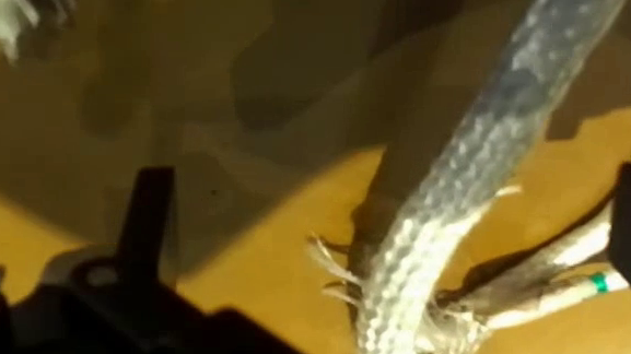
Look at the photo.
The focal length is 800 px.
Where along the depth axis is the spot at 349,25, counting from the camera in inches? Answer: approx. 6.6 inches
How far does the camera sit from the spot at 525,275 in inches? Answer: approx. 8.4 inches
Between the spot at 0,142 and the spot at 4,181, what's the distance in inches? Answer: approx. 0.4 inches
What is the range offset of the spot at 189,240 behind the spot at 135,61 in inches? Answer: approx. 1.2 inches
